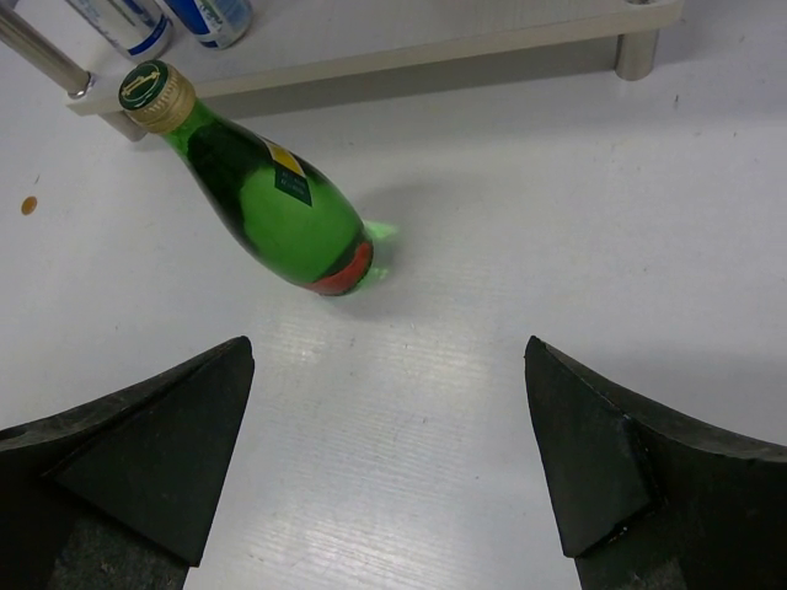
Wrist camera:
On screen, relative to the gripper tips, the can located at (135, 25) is higher.
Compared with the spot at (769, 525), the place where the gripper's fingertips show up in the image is higher.
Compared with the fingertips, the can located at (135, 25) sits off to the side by 212 mm left.
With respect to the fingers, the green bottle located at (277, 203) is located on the left.
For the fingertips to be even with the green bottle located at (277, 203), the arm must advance 114 mm.
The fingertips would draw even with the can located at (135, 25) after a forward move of 327 mm.
